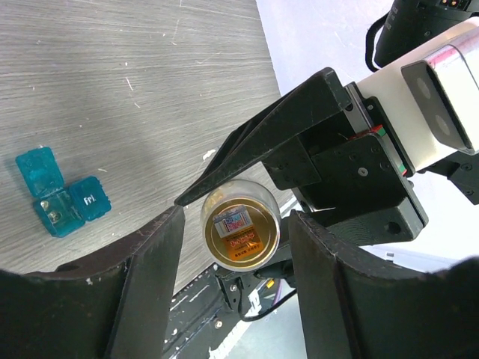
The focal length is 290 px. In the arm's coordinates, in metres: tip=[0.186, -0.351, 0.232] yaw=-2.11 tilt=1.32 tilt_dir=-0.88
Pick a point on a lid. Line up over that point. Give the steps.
Lid: at (37, 164)
Going straight down, the gripper lands at: (233, 214)
Offset right in the picture ≈ -0.038 m
Offset up in the picture ≈ 0.053 m
Picture right, in the arm's axes = (cos(yaw), sin(yaw)) = (cos(-2.11), sin(-2.11)) = (-0.513, -0.858)
Picture up, in the arm's axes = (-sin(yaw), cos(yaw)) = (0.858, -0.513)
Move = offset right × picture right + offset up × picture up = -0.038 × (-0.513, -0.858) + 0.053 × (0.858, -0.513) = (0.065, 0.005) m
New position = tip + move = (0.186, -0.351) + (0.065, 0.005) = (0.251, -0.346) m
Distance to move = √(0.065² + 0.005²) = 0.065 m
Already lined up (within 0.02 m)? 0.065 ≥ 0.02, so no
